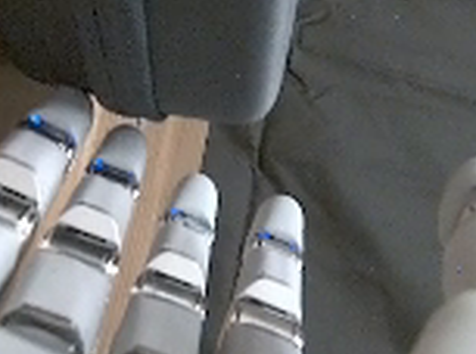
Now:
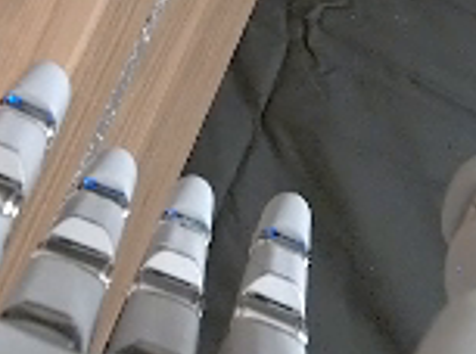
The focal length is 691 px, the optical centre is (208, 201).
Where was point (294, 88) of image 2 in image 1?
[288, 121]
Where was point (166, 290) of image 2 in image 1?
on the gripper
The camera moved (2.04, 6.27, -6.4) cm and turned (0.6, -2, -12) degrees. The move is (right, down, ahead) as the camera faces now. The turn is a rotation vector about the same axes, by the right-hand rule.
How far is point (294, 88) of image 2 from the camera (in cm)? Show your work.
In image 1: (288, 121)
Lens distortion: small, but non-square pixels can throw off triangulation
Estimated depth ≈ 71.4 cm
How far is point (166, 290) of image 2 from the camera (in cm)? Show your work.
In image 1: it moves with the camera, so can't triangulate
Estimated depth ≈ 14.3 cm
